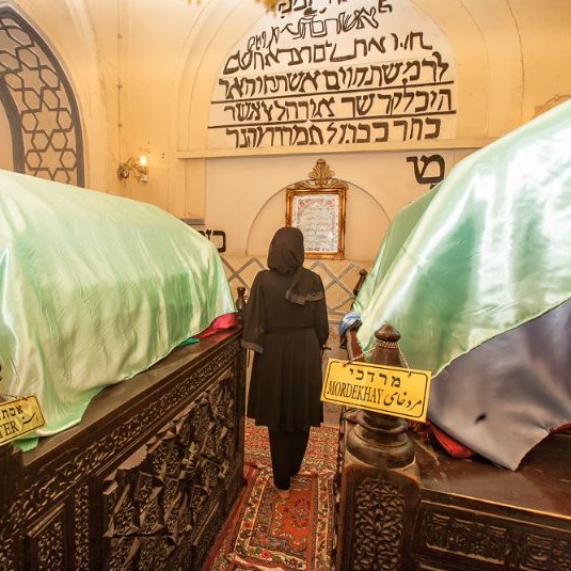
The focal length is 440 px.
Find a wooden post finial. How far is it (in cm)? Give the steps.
Pixel: (383, 427)
Edge pixels: (381, 466), (386, 324)
Size in the image = sqrt((386 - 381)**2 + (466 - 324)**2) = 142 px
Real size ~ 37.5 cm
Distance from the camera = focal length * real size / size in the image = 440 * 37.5 / 142 = 116.2 cm
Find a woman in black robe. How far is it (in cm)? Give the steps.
Pixel: (285, 351)
Edge pixels: (285, 494), (287, 227)
Size in the image = sqrt((287 - 285)**2 + (494 - 227)**2) = 267 px
Real size ~ 146.6 cm
Distance from the camera = focal length * real size / size in the image = 440 * 146.6 / 267 = 241.6 cm
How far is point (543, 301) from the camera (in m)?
1.151
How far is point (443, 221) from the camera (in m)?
1.209
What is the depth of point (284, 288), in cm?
237.7
